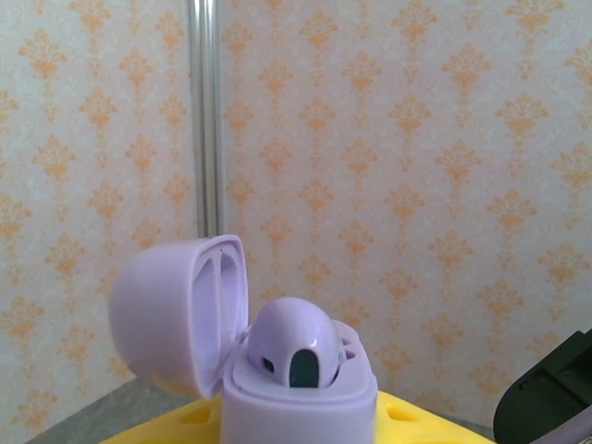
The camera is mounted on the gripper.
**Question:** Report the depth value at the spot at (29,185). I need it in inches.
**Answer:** It's 21.6 inches away.

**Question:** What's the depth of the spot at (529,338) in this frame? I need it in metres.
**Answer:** 0.631 metres from the camera.

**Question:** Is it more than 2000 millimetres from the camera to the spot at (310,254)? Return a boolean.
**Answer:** false

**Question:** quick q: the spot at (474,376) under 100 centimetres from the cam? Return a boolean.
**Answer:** true

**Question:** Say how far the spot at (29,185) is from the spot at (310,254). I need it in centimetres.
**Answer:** It comes to 41.5 centimetres.

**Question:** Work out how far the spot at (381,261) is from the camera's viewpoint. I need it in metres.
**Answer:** Roughly 0.712 metres from the viewpoint.

